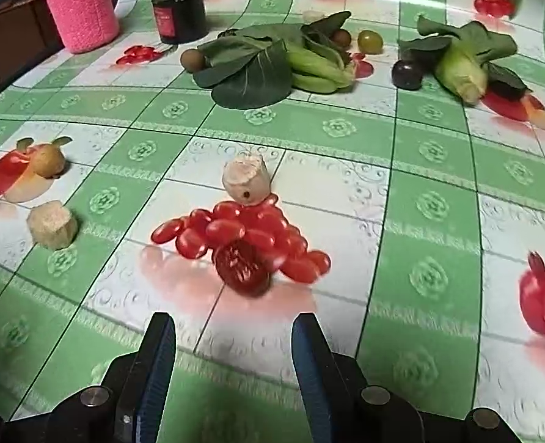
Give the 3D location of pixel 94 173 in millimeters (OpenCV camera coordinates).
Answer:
(-122, -34, 238)

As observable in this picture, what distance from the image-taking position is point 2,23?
1.057 meters

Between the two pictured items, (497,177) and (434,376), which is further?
(497,177)

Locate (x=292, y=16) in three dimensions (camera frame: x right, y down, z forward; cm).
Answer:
(3.0, -24.8, 41.0)

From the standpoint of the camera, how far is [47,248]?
0.644 feet

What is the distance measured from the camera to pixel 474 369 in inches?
5.62

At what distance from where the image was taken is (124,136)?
26.4cm

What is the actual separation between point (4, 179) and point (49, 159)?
61 mm

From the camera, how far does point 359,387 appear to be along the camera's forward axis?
0.084 meters

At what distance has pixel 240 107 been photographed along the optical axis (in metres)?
0.275

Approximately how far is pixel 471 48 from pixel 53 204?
1.138ft

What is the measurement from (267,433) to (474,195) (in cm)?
17.8

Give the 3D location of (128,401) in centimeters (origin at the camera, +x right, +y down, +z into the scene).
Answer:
(-3.0, 3.9, 7.1)

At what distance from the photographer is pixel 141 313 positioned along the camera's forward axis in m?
0.169

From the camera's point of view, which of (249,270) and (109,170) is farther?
(109,170)

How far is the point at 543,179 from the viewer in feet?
0.715

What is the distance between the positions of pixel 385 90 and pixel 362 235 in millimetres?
156

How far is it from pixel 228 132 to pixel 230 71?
6.2 centimetres

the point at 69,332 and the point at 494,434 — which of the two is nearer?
the point at 494,434

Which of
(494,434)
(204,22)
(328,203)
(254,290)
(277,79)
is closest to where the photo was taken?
(494,434)

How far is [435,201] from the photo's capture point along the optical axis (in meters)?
0.206

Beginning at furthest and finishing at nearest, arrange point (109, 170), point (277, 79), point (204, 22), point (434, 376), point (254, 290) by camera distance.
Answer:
1. point (204, 22)
2. point (277, 79)
3. point (109, 170)
4. point (254, 290)
5. point (434, 376)

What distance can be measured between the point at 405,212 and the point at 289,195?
0.218 feet
